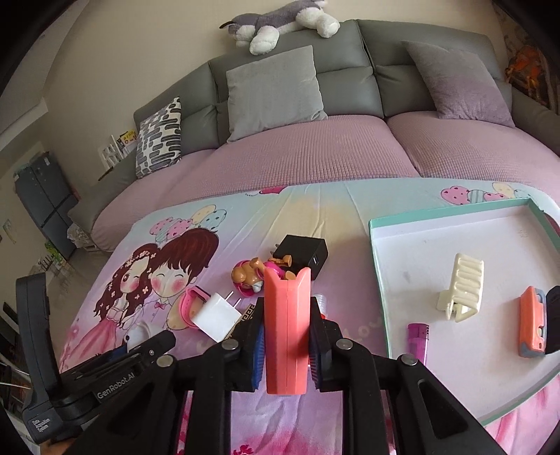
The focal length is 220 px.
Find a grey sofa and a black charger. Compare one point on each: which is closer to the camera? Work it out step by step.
Grey sofa: pixel (350, 70), depth: about 65.0 cm
Black charger: pixel (304, 255), depth: about 23.1 cm
Depths: 23.1 < 65.0
Closer to the camera: black charger
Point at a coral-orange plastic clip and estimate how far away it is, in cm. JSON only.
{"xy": [287, 325], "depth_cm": 9.0}
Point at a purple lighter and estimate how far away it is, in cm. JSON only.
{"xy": [418, 339], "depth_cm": 14.4}
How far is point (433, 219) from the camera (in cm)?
21.3
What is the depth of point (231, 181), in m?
0.52
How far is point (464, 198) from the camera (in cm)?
23.7
